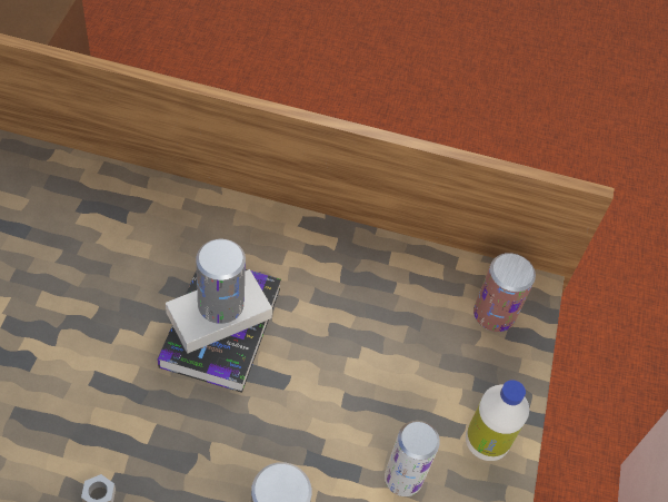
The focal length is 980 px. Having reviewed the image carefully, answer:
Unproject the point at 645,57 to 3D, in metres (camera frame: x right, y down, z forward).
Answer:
(0.876, -0.544, 2.765)

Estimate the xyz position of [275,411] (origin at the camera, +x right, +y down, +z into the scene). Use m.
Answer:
(-0.083, 0.225, 1.379)

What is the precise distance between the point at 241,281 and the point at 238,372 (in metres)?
0.141

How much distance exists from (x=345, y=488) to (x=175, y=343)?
31.4cm

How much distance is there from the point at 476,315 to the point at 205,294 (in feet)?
1.388

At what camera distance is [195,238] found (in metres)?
1.533

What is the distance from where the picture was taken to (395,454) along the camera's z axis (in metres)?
1.254

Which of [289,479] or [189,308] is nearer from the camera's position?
[289,479]

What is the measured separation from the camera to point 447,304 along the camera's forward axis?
1508 millimetres

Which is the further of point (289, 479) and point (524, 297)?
point (524, 297)

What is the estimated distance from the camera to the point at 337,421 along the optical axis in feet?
4.524

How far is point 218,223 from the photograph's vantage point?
1554mm

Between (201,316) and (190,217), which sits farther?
(190,217)

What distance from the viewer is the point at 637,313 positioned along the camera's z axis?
2.267 metres

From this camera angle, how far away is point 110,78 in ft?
4.762

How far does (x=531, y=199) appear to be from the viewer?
4.703ft

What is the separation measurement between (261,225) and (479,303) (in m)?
0.366
